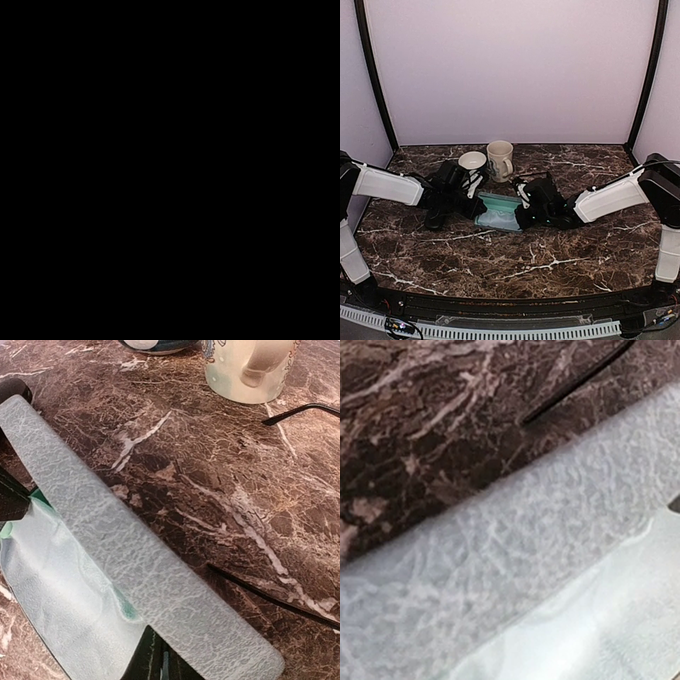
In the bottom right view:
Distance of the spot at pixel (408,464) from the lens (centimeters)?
Depth: 14.9 cm.
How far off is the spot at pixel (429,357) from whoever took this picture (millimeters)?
It's roughly 161 mm from the lens.
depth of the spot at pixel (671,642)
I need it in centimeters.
15.6 cm.
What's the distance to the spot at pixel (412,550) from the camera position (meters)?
About 0.057 m from the camera.
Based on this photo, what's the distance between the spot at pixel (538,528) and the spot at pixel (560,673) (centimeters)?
~9.1 cm
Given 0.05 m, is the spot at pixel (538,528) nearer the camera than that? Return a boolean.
False
